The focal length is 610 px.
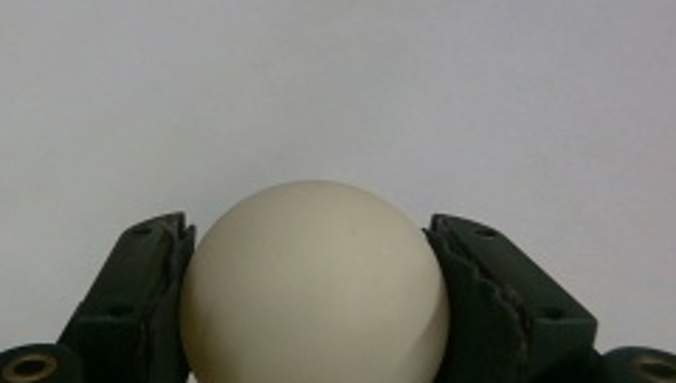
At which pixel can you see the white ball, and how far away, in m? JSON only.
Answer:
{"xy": [316, 314], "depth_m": 0.075}

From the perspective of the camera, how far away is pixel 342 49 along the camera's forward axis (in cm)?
31.4

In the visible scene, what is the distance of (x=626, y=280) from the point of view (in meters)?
0.268

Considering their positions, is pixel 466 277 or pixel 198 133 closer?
pixel 466 277

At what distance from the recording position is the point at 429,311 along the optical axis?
85mm

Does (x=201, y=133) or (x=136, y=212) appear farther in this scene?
(x=201, y=133)

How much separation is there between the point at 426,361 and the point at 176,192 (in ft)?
0.652

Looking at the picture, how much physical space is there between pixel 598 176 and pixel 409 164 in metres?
0.084

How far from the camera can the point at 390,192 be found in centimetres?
27.6

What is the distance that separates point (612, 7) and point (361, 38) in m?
0.133

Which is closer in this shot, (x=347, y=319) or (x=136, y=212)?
(x=347, y=319)

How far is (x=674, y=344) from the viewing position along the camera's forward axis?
0.257 metres

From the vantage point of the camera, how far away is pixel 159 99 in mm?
286

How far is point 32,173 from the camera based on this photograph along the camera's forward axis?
0.848ft

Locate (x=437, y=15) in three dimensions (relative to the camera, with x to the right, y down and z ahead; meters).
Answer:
(0.049, -0.089, 0.332)

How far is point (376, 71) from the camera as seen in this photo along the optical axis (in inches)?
12.17

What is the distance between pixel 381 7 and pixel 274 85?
0.249 feet

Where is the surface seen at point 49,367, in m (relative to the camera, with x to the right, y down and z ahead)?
(-0.033, 0.020, 0.065)
